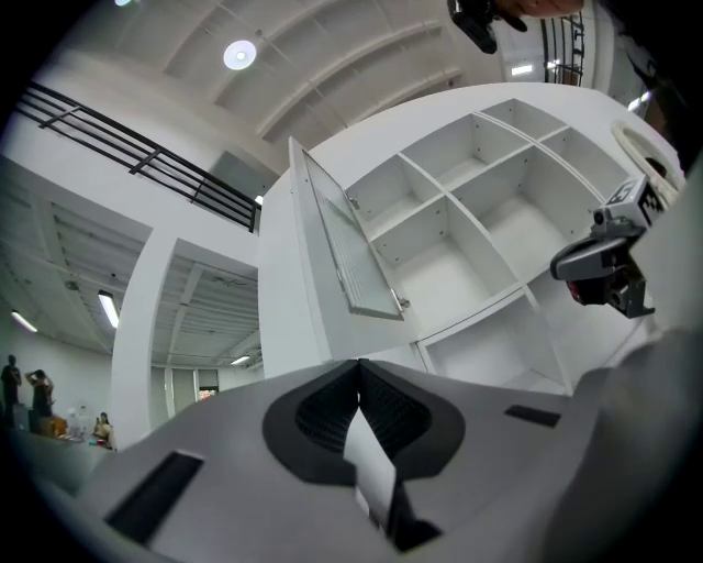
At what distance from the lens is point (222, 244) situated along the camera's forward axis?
1.220m

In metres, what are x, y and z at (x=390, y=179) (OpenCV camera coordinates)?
(0.162, -0.450, 0.658)

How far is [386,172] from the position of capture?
622 millimetres

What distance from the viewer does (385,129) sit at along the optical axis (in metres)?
1.038

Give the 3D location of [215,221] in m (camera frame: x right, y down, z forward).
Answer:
(-1.283, -0.556, 1.229)

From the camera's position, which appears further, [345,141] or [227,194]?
[227,194]

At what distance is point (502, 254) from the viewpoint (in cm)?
29.6

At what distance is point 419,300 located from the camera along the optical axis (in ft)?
2.007

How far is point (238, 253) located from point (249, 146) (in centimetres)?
253.9

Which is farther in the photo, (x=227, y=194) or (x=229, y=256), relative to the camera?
(x=227, y=194)

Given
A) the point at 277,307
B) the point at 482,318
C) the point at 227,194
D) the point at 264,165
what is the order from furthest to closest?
the point at 264,165
the point at 227,194
the point at 277,307
the point at 482,318

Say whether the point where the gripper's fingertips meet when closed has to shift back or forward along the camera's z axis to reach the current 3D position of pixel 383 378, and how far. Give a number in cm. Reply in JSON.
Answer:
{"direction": "back", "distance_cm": 2.9}

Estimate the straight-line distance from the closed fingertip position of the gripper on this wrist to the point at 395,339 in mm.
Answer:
151

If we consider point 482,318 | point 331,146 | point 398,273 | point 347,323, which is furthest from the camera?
point 331,146

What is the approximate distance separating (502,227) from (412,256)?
38.7cm

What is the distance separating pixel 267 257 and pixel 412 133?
150.9 centimetres

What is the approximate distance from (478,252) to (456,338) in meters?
0.304

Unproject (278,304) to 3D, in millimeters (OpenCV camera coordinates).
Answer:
(-532, 161, 1102)

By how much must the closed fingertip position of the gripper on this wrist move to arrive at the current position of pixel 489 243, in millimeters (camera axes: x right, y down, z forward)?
(317, -144, 219)

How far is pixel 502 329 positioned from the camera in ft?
1.451

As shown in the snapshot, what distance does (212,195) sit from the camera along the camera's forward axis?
153.7 centimetres

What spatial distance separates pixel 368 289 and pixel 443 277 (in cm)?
45.7

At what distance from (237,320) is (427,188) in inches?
120.63

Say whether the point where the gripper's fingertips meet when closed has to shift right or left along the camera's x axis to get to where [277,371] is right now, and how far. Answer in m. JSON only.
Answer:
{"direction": "left", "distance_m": 0.499}

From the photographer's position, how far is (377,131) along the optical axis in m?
1.083

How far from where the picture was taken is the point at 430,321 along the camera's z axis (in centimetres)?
57.1

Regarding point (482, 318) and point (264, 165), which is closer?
point (482, 318)
